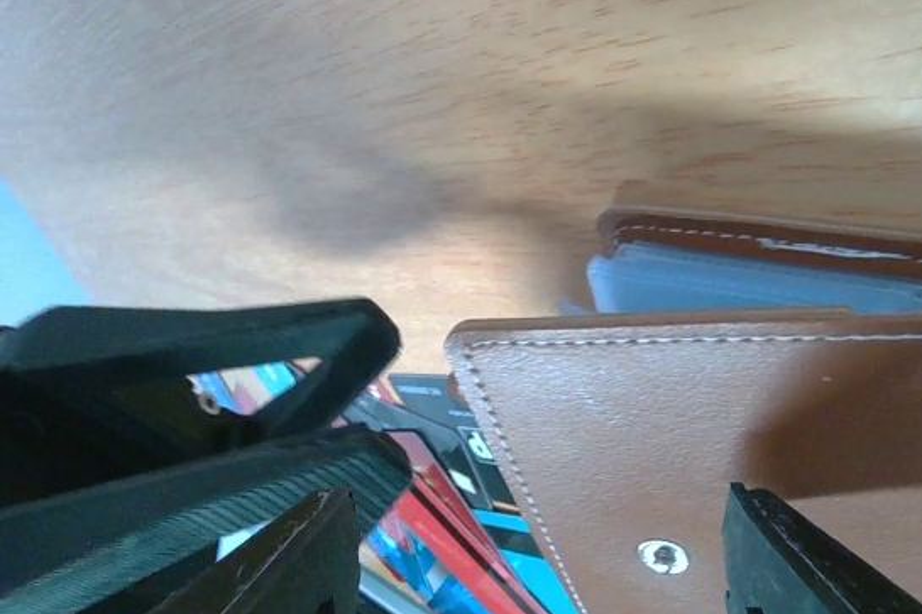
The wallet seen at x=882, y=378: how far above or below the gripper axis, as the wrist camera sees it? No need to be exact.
1 inch up

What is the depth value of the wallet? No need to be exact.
about 3 inches

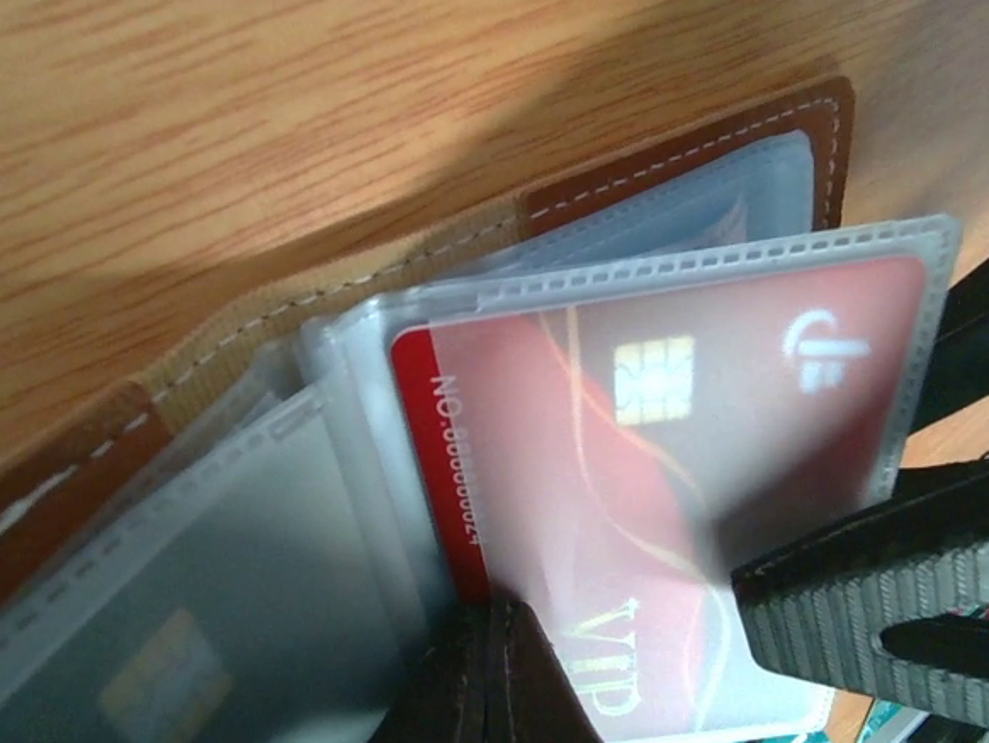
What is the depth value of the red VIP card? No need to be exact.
about 3 inches

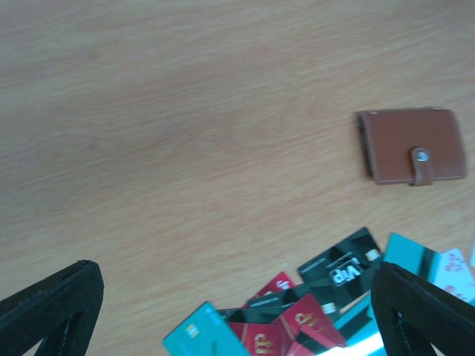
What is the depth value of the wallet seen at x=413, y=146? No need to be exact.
about 12 inches

